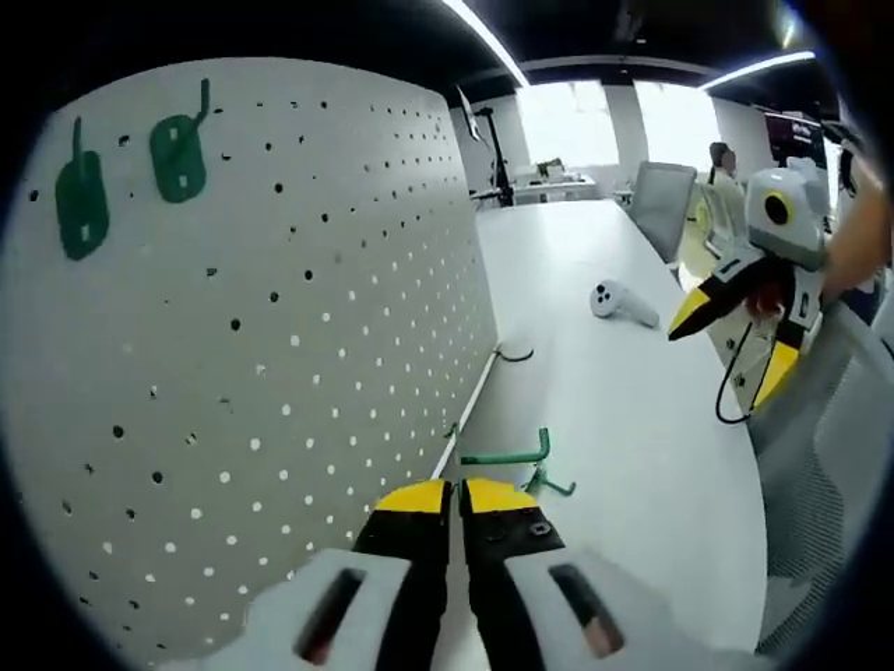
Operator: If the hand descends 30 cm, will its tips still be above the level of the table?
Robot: Nope
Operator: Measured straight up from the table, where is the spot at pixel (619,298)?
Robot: 3.7 cm
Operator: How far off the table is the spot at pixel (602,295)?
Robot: 3.6 cm
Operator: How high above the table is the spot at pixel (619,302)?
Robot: 3.2 cm
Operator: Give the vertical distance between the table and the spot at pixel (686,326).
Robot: 14.1 cm
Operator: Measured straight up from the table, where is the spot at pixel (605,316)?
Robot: 0.0 cm
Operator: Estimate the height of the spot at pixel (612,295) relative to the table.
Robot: 4.1 cm
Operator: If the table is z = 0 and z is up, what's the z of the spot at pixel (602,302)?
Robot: 2.7 cm
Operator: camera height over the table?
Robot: 25.9 cm
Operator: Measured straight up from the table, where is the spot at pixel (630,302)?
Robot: 3.5 cm
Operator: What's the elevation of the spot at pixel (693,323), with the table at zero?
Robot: 14.3 cm
